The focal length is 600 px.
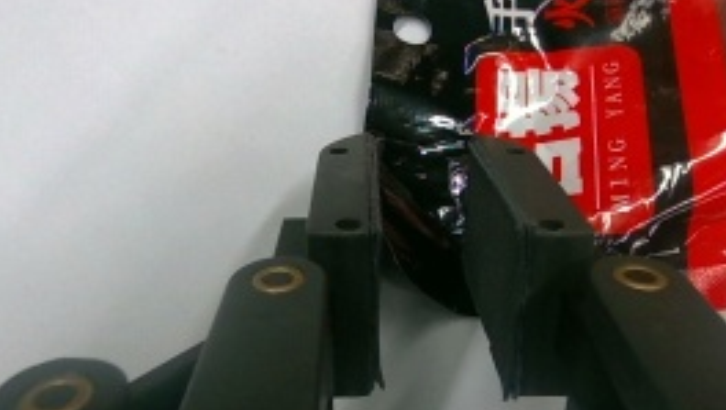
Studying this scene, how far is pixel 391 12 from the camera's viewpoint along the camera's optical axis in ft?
0.409

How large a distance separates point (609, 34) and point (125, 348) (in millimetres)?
107

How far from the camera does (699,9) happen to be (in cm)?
11.4

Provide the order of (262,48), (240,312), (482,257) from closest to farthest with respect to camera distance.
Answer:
(240,312) → (482,257) → (262,48)

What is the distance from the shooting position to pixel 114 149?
118 mm

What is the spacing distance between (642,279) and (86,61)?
0.373ft

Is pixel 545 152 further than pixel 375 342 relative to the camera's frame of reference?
Yes

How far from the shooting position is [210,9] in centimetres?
13.2

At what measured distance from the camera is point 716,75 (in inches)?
4.15

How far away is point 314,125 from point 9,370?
6.9 cm

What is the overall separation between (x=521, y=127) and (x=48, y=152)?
0.297 ft

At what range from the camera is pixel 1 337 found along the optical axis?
4.06 inches

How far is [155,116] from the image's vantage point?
0.397 ft

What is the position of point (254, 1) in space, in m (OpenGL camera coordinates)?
(-0.024, 0.045, -0.133)

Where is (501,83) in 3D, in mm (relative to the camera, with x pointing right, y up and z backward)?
(27, 23, -115)

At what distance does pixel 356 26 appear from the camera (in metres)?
0.130

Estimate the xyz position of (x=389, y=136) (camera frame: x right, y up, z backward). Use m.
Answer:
(0.005, 0.012, -0.108)

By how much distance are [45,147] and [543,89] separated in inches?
3.81

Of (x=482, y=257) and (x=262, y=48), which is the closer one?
(x=482, y=257)

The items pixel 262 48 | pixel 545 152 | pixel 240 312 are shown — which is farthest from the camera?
pixel 262 48

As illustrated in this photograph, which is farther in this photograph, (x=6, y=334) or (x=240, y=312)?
(x=6, y=334)

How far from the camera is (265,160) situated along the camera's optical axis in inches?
4.60

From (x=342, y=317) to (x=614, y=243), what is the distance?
0.053m
